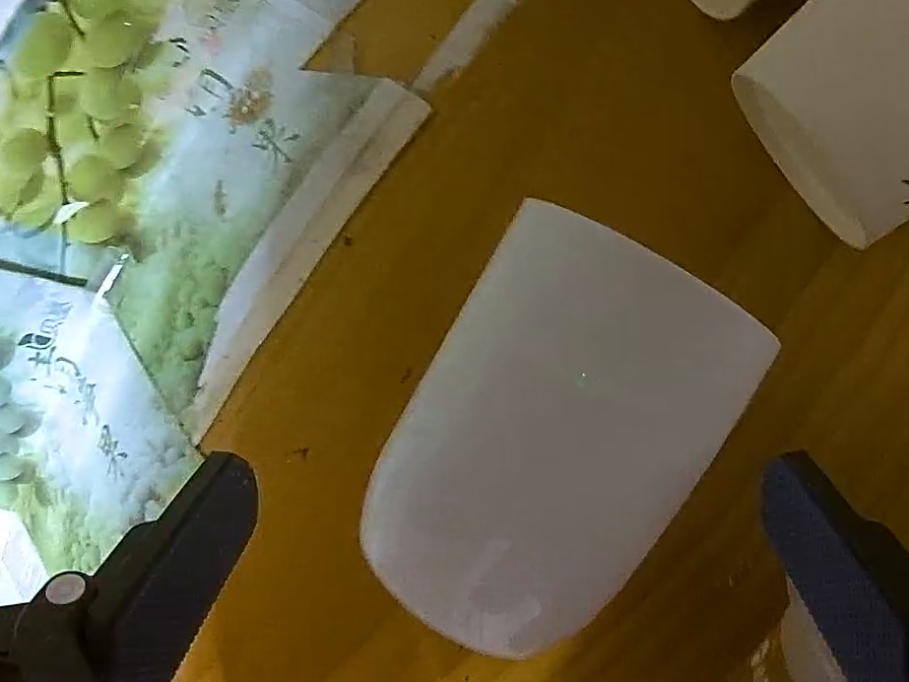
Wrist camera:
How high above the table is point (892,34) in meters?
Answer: ~0.056 meters
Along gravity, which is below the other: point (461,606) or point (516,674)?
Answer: point (516,674)
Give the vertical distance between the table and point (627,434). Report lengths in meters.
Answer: ~0.046 meters
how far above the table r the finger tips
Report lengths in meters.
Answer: ~0.034 meters
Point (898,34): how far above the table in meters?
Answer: ~0.057 meters
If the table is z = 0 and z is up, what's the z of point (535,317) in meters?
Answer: ~0.052 meters
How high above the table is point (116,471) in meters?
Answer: ~0.000 meters
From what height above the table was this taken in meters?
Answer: ~0.161 meters
